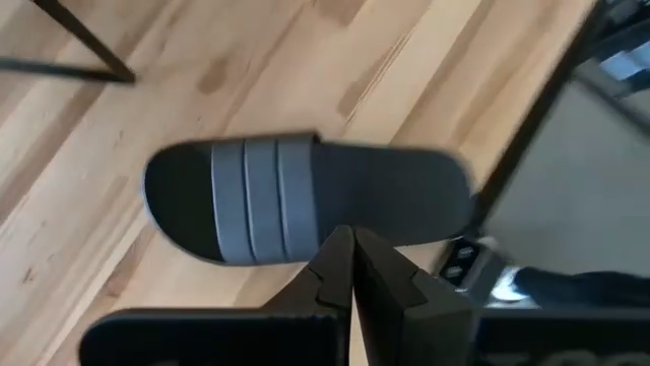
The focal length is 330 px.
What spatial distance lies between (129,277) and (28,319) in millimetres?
75

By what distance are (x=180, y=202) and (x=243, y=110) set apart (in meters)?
0.090

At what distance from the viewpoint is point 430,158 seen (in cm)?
27.7

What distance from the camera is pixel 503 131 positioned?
304 millimetres

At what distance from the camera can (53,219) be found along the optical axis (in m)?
0.252

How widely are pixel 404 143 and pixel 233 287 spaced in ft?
0.624

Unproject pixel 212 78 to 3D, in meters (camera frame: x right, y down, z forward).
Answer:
(-0.095, -0.088, 0.271)

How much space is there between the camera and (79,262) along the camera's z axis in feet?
0.827

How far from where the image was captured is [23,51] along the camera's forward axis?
25.2 centimetres

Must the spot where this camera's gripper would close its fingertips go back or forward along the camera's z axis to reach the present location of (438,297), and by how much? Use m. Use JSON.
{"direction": "back", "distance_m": 0.048}

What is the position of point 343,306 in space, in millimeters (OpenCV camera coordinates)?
(3, 22, 60)

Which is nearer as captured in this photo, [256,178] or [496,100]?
[256,178]

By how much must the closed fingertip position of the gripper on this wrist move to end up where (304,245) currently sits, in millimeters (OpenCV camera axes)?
(-27, 25, 131)

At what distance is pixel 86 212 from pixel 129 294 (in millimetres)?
72

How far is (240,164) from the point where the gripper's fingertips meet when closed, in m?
0.157

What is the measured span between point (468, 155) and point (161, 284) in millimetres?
284

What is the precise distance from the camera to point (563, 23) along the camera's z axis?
315mm

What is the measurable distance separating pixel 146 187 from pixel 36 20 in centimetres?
15.6

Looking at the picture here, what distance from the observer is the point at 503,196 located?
0.304 metres

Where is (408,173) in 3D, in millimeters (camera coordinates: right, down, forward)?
(66, -10, 269)

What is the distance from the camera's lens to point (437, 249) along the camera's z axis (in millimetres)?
292

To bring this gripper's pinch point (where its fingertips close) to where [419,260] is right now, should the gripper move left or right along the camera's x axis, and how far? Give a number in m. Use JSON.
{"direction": "right", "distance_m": 0.072}

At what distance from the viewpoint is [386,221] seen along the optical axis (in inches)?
10.13
